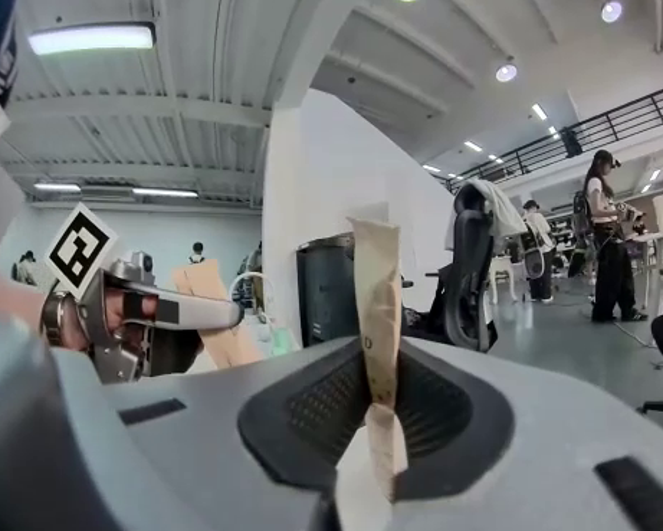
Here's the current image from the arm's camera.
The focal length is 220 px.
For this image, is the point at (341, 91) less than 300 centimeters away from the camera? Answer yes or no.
no

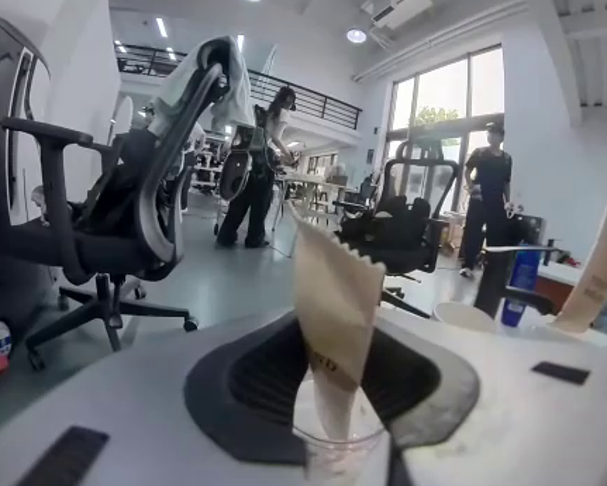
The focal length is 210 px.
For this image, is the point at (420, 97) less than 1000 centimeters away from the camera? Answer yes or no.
yes

